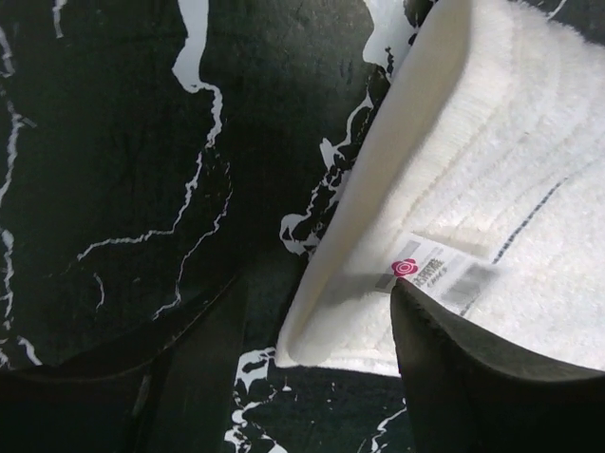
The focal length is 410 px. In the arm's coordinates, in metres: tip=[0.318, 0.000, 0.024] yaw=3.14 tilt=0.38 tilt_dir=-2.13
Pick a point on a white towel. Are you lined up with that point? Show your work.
White towel: at (546, 157)
Where the gripper would land: (316, 283)
Offset right in the picture ≈ 0.072 m
Offset up in the picture ≈ 0.047 m
Picture right, in the arm's axes = (cos(yaw), sin(yaw)) = (cos(3.14), sin(3.14)) = (-1.000, 0.002)
Picture up, in the arm's axes = (-sin(yaw), cos(yaw)) = (-0.002, -1.000)
Move = offset right × picture right + offset up × picture up = 0.072 × (-1.000, 0.002) + 0.047 × (-0.002, -1.000) = (-0.072, -0.047) m
Goal = tip + move = (0.318, 0.000) + (-0.072, -0.047) = (0.246, -0.047) m
Distance to move = √((-0.072)² + (-0.047)²) = 0.086 m
Lined up (within 0.02 m)? 0.086 ≥ 0.02, so no
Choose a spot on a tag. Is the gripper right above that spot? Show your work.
Tag: at (451, 274)
Where the gripper would land: (316, 283)
Offset right in the picture ≈ 0.049 m
Offset up in the picture ≈ 0.001 m
Picture right, in the arm's axes = (cos(yaw), sin(yaw)) = (cos(3.14), sin(3.14)) = (-1.000, 0.002)
Picture up, in the arm's axes = (-sin(yaw), cos(yaw)) = (-0.002, -1.000)
Move = offset right × picture right + offset up × picture up = 0.049 × (-1.000, 0.002) + 0.001 × (-0.002, -1.000) = (-0.049, -0.001) m
Goal = tip + move = (0.318, 0.000) + (-0.049, -0.001) = (0.269, -0.001) m
Distance to move = √((-0.049)² + (-0.001)²) = 0.049 m
Lined up (within 0.02 m)? 0.049 ≥ 0.02, so no
